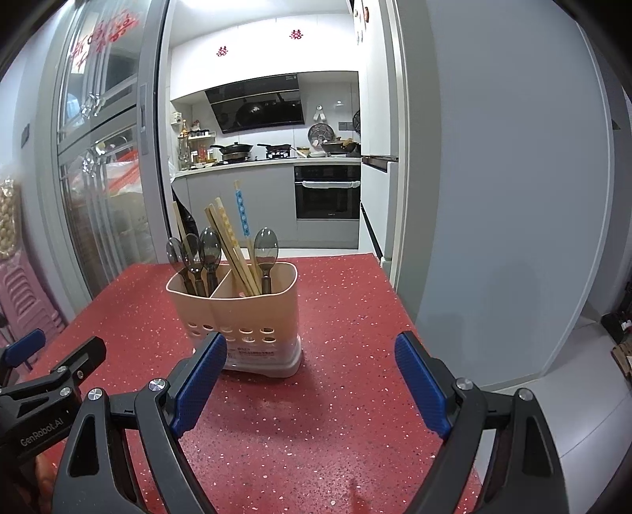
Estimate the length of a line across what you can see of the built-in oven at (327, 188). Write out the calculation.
True size ≈ 44.7 cm
Endpoints: (327, 164), (327, 219)
Apparent size = 219 - 164 = 55 px
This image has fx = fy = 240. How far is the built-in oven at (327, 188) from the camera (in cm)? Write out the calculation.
Distance = focal length * true size / apparent size = 240 * 44.7 / 55 = 195.1 cm
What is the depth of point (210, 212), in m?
0.313
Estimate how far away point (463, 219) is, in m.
0.438
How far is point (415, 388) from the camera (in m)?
0.087
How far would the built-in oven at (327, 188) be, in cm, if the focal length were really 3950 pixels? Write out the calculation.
Distance = focal length * true size / apparent size = 3950 * 44.7 / 55 = 3210.3 cm
